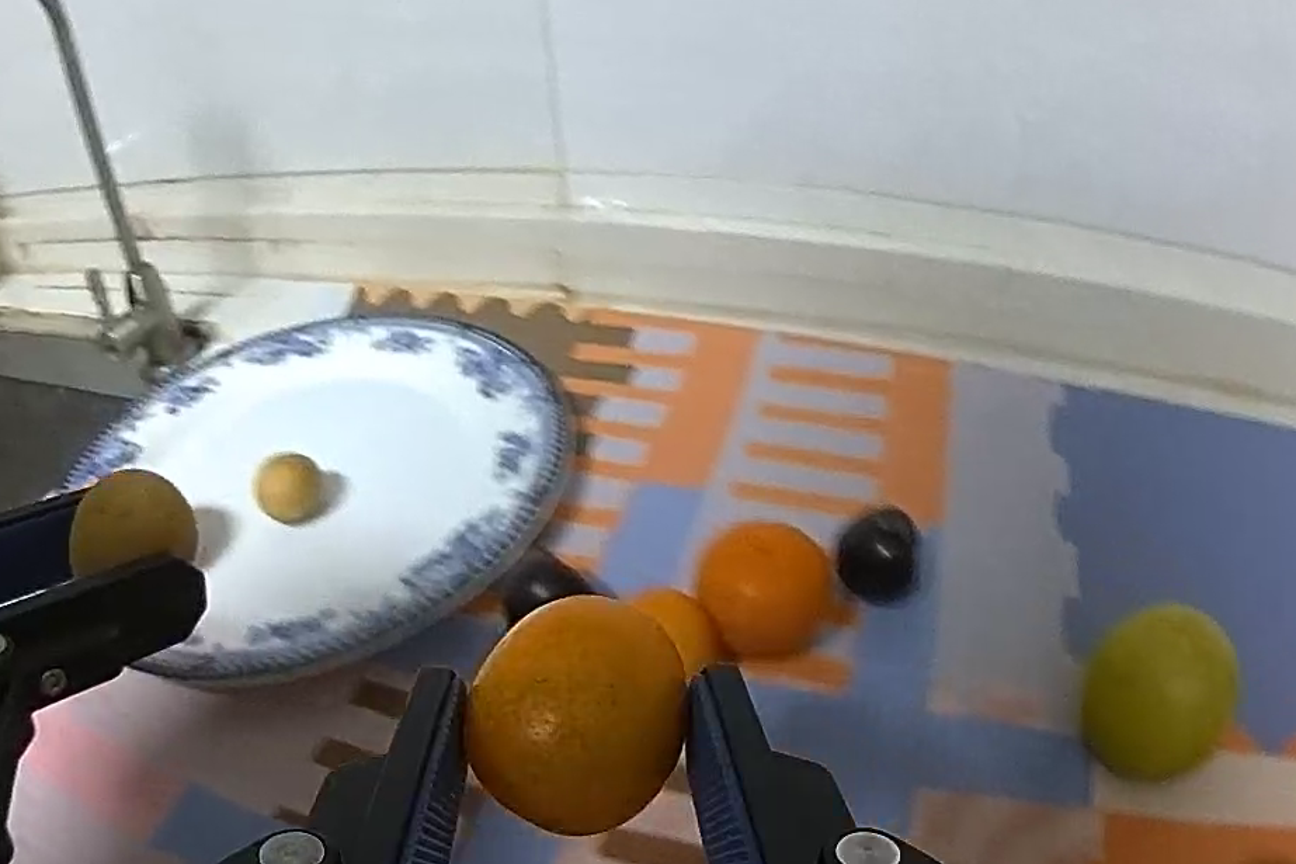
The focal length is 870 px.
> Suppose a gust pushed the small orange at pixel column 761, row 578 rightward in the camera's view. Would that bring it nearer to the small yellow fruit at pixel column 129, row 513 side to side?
No
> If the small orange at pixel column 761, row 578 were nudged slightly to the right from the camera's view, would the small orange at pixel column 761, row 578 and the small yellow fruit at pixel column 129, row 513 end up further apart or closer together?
Further apart
